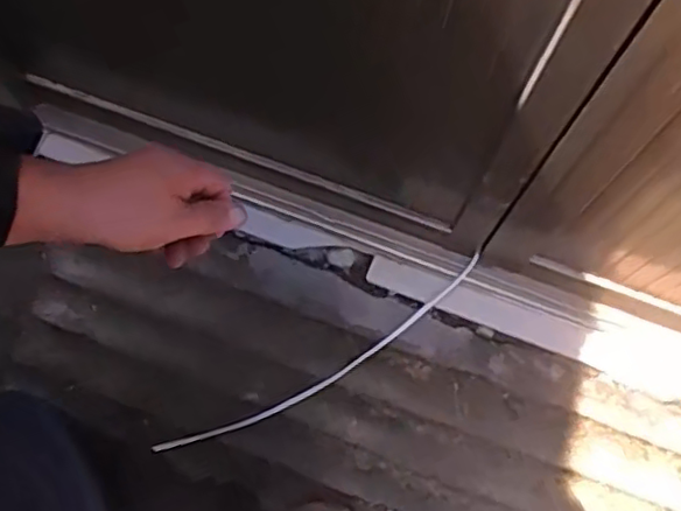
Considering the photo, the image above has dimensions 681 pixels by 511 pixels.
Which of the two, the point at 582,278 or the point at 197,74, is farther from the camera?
the point at 197,74

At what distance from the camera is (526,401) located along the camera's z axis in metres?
1.12

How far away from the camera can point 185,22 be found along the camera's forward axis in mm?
1299

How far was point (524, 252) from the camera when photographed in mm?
1066

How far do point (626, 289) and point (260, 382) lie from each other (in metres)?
0.57

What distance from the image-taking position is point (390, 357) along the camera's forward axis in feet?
3.71

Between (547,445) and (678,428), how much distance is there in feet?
0.63

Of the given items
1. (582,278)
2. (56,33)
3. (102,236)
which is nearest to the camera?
(102,236)

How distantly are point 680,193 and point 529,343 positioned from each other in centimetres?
36.1

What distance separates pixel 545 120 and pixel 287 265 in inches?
20.05

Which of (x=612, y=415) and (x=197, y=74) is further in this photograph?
(x=197, y=74)

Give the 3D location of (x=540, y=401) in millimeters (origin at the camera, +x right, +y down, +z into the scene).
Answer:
(308, 226, 1117)

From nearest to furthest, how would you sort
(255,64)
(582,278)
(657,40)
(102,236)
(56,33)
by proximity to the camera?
(102,236) → (657,40) → (582,278) → (56,33) → (255,64)

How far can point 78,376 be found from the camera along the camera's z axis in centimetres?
114.9

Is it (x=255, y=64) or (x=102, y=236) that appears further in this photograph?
(x=255, y=64)

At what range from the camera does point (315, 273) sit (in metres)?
1.15

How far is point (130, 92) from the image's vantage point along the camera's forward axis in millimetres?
1383

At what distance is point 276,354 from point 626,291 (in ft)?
1.76

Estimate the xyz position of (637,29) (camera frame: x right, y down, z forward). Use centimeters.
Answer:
(24.9, -19.0, 61.3)

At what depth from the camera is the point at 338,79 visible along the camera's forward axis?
1.45m

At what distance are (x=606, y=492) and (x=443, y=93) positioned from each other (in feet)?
2.63

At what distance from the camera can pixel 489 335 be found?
44.38 inches

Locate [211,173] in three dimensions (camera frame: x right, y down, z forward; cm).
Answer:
(-9.4, -6.0, 51.6)
